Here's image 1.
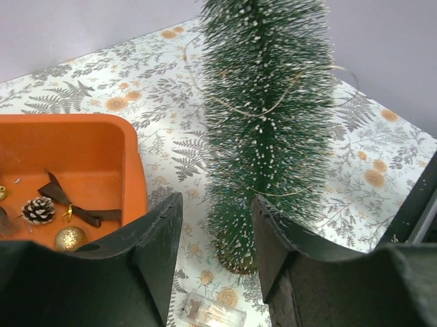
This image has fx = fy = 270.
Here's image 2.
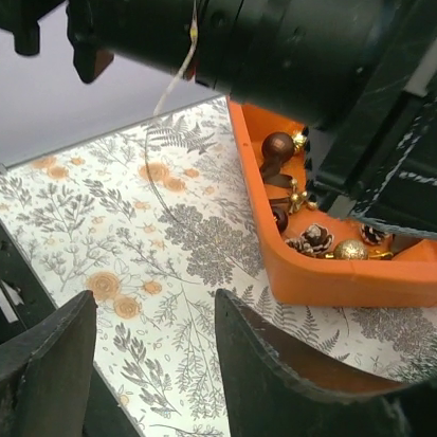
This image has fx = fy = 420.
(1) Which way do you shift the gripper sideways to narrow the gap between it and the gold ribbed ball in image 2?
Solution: right
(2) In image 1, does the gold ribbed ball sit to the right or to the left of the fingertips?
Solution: left
